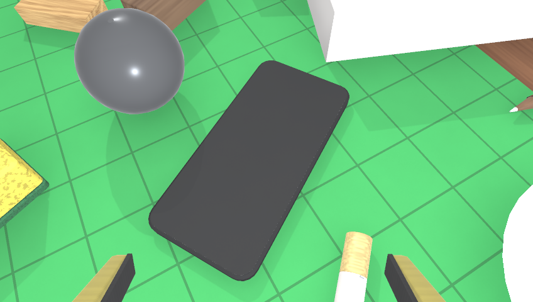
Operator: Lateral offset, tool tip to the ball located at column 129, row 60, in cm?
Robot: Best guess: 7.4 cm to the left.
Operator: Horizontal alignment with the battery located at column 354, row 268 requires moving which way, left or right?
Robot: Looks like right.
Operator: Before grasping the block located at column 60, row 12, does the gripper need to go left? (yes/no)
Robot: yes
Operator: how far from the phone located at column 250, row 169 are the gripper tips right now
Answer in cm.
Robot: Roughly 9.0 cm.
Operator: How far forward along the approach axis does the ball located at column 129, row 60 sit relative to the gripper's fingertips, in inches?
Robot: Close to 3.8 in.
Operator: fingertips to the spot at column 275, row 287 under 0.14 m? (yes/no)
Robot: yes
